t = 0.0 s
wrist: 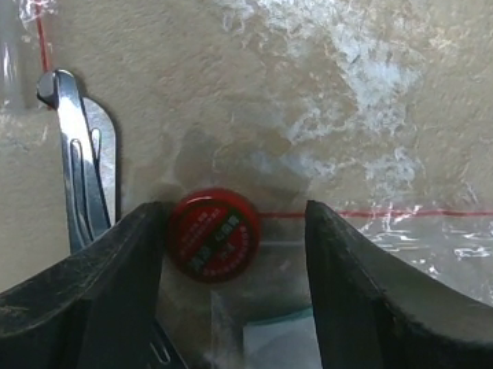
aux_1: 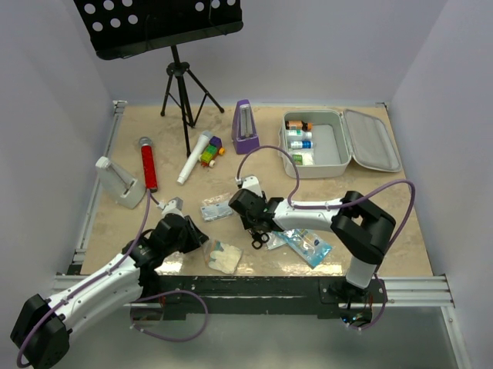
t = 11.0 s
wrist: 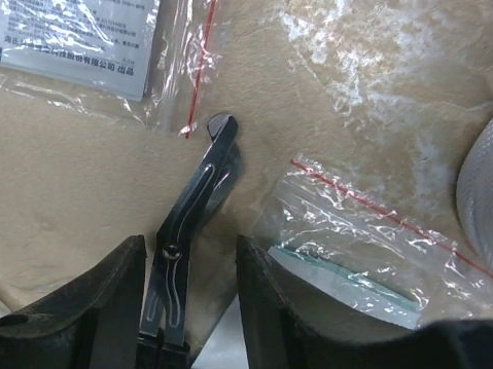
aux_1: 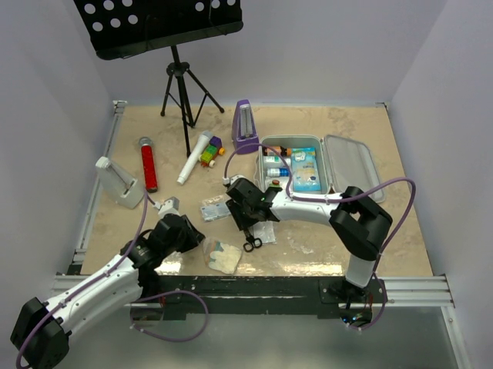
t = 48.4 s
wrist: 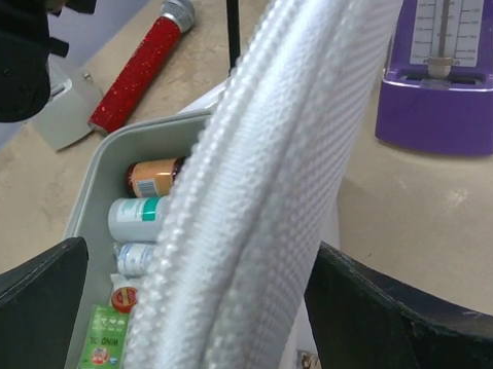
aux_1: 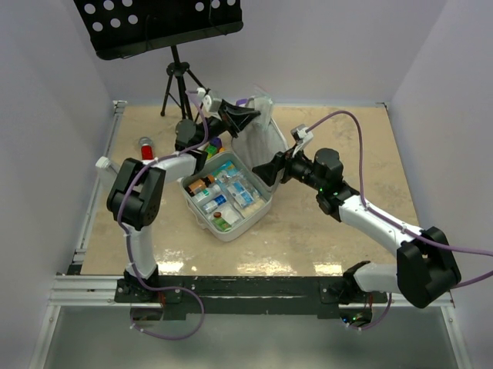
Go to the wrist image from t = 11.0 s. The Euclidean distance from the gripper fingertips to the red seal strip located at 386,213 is 72 mm.
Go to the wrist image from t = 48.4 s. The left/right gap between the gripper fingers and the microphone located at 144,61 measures 65 mm to the left.
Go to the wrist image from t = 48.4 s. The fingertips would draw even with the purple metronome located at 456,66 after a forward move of 170 mm.
